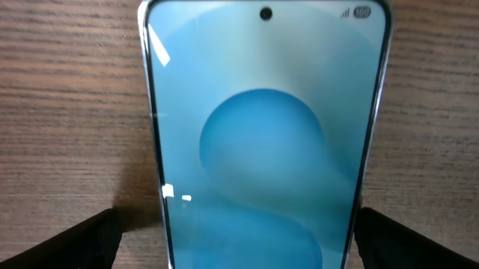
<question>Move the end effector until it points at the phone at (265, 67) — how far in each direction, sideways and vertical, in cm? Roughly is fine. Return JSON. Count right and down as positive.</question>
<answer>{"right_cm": 1, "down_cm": -6}</answer>
